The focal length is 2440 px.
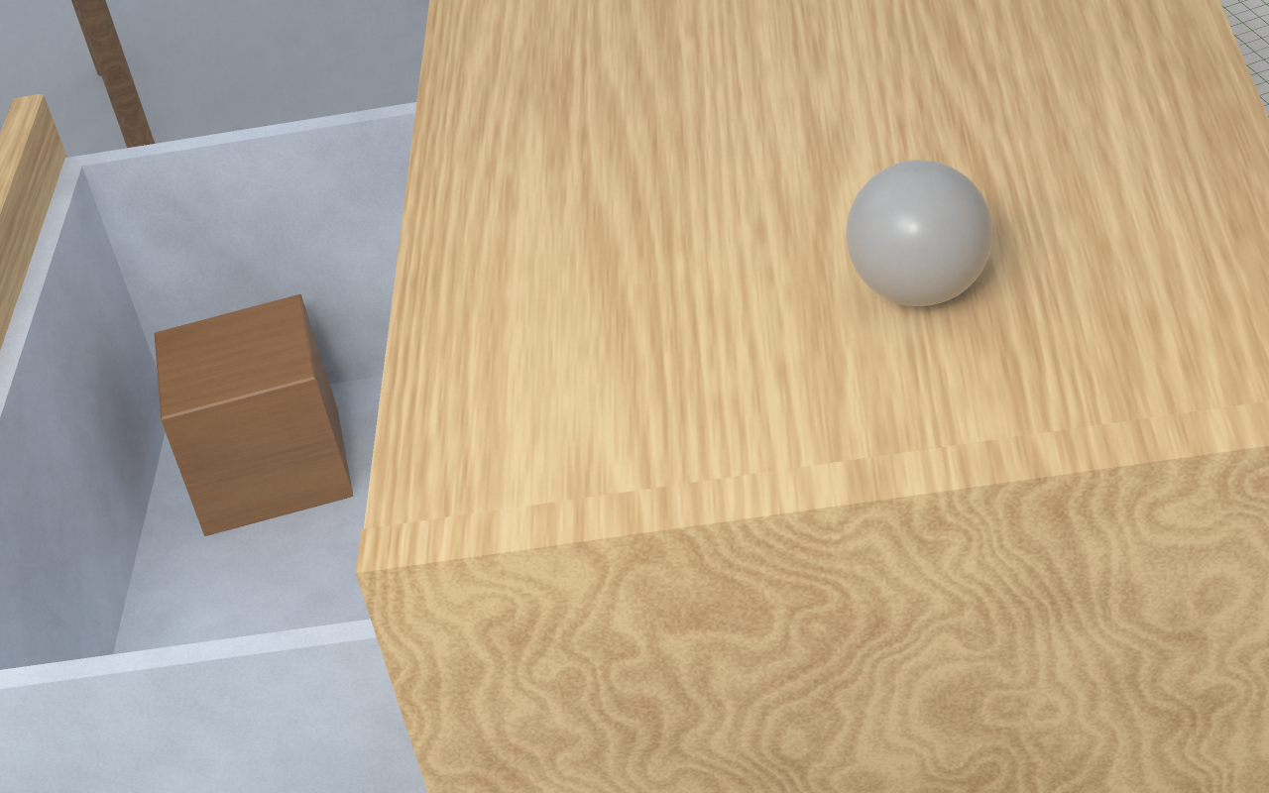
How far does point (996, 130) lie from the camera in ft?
2.412

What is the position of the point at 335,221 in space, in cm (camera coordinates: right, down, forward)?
(-11.4, -6.7, 93.0)

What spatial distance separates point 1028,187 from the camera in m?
0.708

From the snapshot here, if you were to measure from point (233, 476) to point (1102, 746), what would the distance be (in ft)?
1.209

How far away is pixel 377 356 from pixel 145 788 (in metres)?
0.293

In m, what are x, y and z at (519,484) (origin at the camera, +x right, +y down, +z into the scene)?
(-0.030, 0.023, 0.641)

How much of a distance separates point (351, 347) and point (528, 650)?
34.8cm

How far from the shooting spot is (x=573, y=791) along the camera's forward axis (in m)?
0.672

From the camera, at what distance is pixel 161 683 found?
0.684 m

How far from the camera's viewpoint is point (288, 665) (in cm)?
68.1

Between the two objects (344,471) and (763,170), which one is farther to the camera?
(344,471)

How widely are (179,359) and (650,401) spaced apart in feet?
0.992

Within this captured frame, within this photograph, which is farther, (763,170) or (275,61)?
(275,61)

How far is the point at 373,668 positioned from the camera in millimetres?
682

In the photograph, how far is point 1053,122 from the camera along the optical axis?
733 millimetres

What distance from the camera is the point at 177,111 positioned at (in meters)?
2.710

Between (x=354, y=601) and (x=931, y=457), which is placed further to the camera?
(x=354, y=601)
